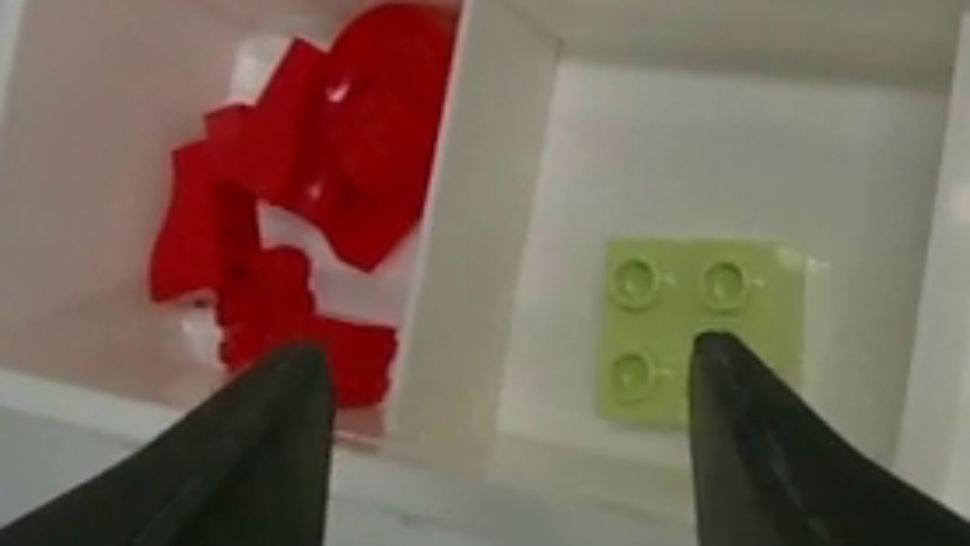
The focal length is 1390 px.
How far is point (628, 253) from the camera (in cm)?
23.6
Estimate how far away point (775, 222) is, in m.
0.253
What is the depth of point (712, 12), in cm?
23.4
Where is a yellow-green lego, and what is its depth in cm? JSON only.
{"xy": [670, 285], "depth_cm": 23.5}
